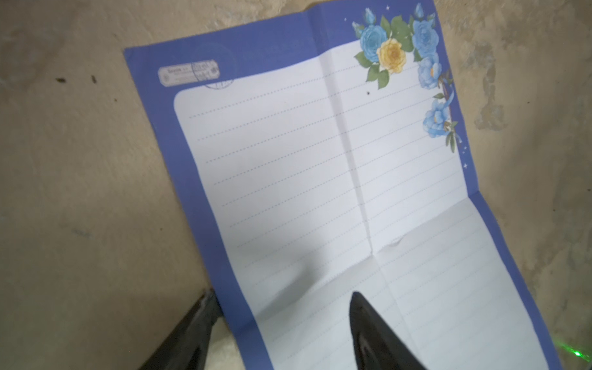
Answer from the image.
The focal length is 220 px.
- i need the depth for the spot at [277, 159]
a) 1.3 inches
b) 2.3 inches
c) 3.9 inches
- c
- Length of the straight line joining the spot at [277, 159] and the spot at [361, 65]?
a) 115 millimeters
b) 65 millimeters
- b
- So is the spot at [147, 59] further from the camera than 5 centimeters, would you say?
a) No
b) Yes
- b
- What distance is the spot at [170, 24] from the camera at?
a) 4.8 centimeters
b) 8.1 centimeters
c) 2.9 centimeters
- b
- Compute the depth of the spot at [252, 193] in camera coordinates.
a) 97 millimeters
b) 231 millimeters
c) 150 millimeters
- a
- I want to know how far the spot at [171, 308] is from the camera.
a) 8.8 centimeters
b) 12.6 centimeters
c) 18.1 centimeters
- a
